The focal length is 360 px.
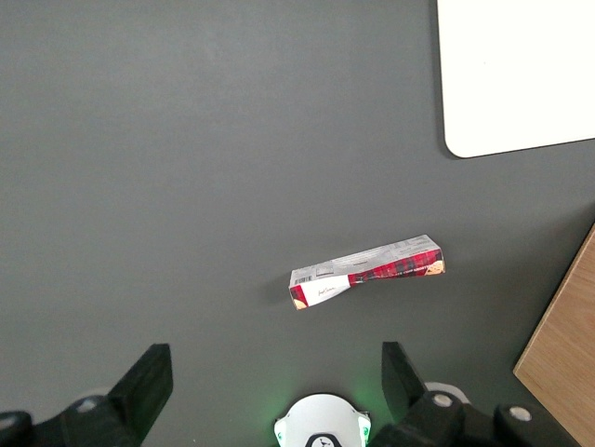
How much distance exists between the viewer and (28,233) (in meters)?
0.615

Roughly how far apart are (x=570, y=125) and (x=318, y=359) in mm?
573

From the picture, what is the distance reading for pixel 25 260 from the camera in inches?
24.76

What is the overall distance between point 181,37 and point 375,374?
664 mm

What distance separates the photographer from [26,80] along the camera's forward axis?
21.57 inches

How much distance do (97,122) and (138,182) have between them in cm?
11.0

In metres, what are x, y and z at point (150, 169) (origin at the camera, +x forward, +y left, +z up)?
(0.584, 0.244, 0.095)

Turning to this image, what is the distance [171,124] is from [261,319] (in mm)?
367

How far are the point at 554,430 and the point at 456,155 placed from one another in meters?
0.539

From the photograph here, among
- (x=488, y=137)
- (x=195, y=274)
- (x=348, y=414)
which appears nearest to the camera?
(x=488, y=137)

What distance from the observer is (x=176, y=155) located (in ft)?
1.892

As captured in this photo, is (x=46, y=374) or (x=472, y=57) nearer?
(x=472, y=57)

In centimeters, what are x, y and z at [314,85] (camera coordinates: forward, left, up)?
(54.6, -2.2, 21.7)

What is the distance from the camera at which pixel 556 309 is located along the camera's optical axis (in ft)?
2.034

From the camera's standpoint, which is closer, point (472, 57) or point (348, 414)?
point (472, 57)

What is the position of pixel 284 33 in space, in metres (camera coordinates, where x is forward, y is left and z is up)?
(0.527, 0.022, 0.286)

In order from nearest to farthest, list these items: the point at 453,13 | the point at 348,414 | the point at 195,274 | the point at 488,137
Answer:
1. the point at 453,13
2. the point at 488,137
3. the point at 195,274
4. the point at 348,414

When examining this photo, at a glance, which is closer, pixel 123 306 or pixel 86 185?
pixel 86 185

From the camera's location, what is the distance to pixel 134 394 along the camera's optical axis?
11.5 centimetres

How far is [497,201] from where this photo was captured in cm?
59.2

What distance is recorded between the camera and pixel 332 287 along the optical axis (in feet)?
1.767

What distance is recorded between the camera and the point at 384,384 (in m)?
0.142

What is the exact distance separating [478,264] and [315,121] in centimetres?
37.1
